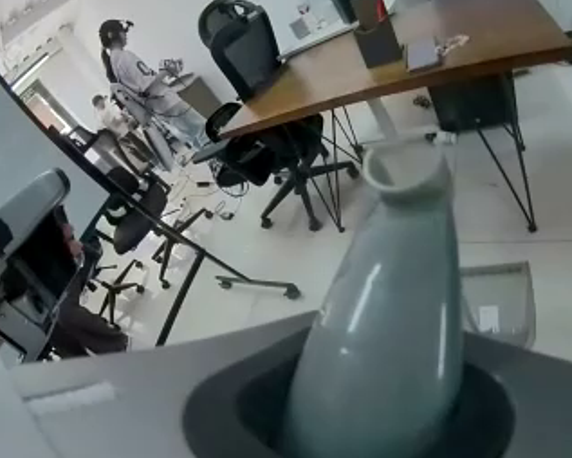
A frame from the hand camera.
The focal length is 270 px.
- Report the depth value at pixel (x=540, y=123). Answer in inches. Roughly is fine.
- 34 in
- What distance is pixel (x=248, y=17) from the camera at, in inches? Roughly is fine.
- 35 in
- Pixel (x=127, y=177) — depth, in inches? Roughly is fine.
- 79 in
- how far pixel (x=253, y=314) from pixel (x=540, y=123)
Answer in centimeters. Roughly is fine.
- 172 cm
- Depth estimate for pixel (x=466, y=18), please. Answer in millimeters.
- 444 mm
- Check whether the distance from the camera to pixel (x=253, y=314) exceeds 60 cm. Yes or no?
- yes
